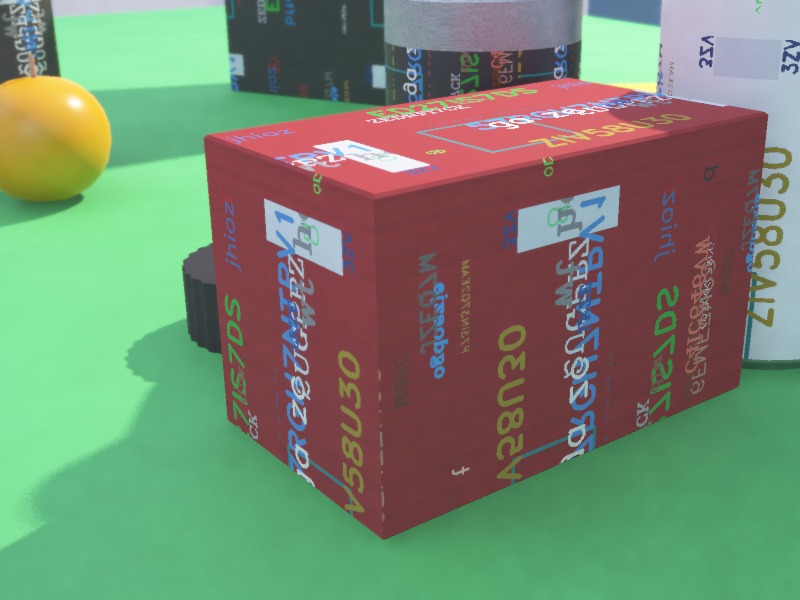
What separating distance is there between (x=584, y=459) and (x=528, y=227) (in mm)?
68

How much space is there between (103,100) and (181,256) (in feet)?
1.201

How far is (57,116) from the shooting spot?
1.550ft

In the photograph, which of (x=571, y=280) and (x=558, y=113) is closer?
(x=571, y=280)

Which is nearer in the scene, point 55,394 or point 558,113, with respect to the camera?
point 558,113

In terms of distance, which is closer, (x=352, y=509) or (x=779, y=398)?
(x=352, y=509)

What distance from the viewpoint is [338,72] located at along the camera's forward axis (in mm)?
718

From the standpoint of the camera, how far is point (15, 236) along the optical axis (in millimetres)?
453

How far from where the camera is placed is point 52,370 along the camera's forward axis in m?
0.325

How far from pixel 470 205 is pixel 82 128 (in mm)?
307

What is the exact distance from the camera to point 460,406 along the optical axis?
0.238 m

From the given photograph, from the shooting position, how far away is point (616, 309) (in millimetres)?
262

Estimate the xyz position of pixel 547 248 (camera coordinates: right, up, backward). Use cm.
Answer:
(3.3, 1.2, -24.1)

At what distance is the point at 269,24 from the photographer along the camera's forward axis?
2.415 feet

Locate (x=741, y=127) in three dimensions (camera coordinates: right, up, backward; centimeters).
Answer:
(8.7, 4.4, -27.1)

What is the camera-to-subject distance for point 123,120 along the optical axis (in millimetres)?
680

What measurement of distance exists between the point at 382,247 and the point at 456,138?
0.171 feet
